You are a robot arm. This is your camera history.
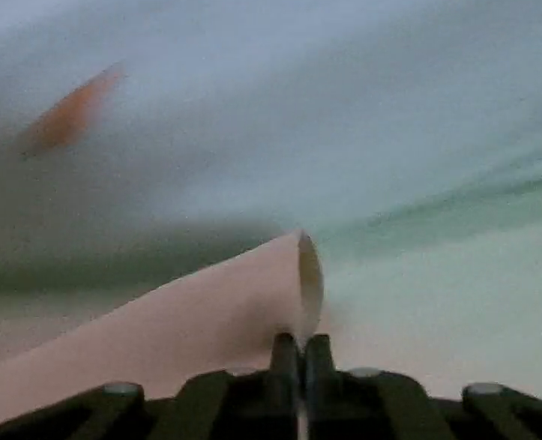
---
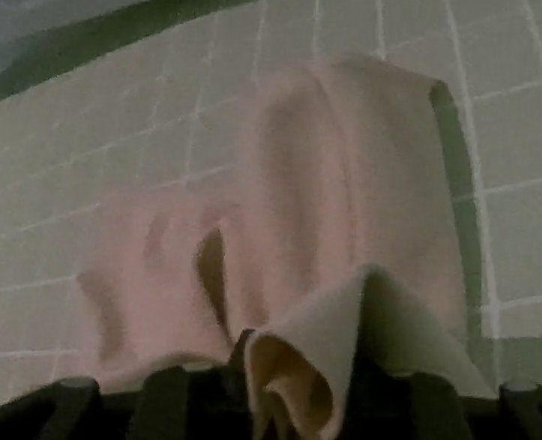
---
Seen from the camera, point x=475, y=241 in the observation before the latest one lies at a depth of 0.412 m.
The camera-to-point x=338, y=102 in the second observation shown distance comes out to 0.175 m.
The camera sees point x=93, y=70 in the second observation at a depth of 0.378 m.
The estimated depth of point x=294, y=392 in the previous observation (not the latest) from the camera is 0.099 m.
